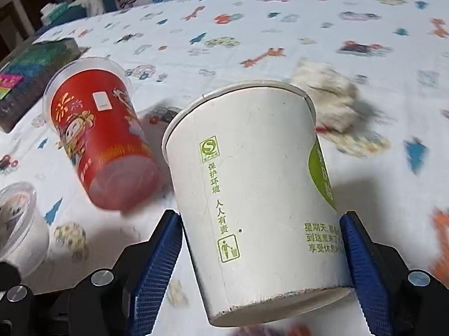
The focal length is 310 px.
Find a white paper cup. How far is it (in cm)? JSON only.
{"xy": [257, 200], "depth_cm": 9.8}
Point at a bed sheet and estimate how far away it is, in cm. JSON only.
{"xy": [408, 74], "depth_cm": 26.9}
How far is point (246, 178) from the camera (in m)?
0.103
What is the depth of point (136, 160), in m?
0.195
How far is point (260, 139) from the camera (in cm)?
11.1
